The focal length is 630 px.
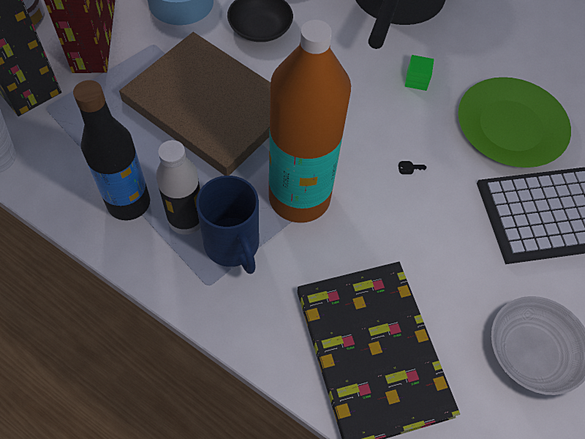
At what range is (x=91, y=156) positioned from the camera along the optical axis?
0.729 meters

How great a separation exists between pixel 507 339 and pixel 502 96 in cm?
39.7

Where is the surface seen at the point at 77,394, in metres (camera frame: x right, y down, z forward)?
(-0.464, 0.378, 1.350)

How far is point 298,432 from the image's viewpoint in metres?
1.331

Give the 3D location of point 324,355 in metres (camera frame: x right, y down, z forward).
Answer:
(0.038, 0.164, 0.755)

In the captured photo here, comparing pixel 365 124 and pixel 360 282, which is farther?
pixel 365 124

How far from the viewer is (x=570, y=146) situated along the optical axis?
0.948 m

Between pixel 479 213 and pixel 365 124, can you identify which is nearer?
pixel 479 213

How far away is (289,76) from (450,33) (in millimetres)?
514

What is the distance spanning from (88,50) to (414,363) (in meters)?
0.645

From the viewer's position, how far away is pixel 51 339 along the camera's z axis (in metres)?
1.406

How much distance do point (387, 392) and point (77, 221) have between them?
46.5cm

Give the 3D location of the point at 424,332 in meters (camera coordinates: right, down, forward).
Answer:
(0.163, 0.140, 0.775)

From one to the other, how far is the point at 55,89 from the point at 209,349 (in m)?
0.469

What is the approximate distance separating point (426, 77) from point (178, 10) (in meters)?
0.410

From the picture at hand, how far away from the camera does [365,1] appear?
1.054 m

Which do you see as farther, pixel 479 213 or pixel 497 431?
pixel 479 213

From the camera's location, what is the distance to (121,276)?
2.675 ft

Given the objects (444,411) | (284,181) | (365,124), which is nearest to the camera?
(444,411)

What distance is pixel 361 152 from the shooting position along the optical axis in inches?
36.49

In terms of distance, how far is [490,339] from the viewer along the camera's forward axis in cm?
79.5

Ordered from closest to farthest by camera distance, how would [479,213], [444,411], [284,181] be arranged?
[444,411], [284,181], [479,213]

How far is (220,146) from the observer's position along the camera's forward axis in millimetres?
888
